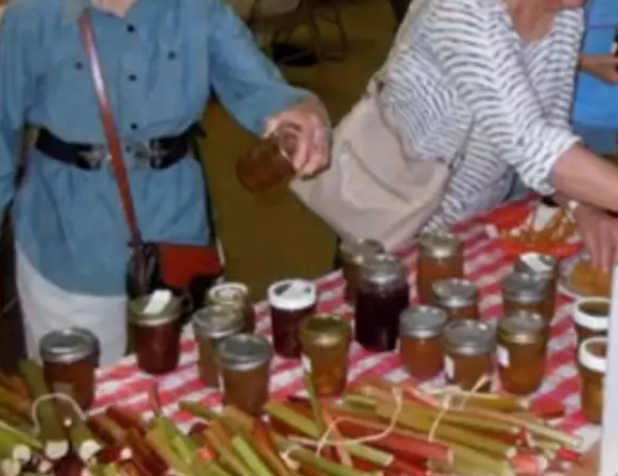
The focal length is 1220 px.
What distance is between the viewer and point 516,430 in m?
1.57

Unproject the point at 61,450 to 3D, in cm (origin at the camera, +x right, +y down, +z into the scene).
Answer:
(-28, 24, 142)

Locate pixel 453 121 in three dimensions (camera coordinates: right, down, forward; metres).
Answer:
(0.25, -0.20, 2.12)

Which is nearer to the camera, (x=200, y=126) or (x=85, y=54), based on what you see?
(x=85, y=54)

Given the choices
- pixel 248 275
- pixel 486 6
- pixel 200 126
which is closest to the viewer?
pixel 486 6

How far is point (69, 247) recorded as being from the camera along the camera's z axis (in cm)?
219

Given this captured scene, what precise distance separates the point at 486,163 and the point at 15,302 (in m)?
1.91

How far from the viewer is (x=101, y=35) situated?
2.06 metres

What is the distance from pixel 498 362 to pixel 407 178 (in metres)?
0.51

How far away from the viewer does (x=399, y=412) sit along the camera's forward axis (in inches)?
61.5

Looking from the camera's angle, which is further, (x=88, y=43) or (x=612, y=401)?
(x=88, y=43)

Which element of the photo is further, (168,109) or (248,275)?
(248,275)

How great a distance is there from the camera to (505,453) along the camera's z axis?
1539mm

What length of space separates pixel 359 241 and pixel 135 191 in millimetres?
406

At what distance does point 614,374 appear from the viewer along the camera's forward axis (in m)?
1.48

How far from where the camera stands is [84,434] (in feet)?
4.75

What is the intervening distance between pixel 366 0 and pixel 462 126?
7.17m

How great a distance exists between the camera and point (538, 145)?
6.17 ft

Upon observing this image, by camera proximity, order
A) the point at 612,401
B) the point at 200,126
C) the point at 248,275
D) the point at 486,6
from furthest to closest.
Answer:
1. the point at 248,275
2. the point at 200,126
3. the point at 486,6
4. the point at 612,401

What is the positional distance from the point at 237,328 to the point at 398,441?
314 mm

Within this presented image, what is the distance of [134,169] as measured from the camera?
2.13 metres

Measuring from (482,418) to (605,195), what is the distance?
47 cm

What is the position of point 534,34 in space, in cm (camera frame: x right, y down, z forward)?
(39, -35, 209)
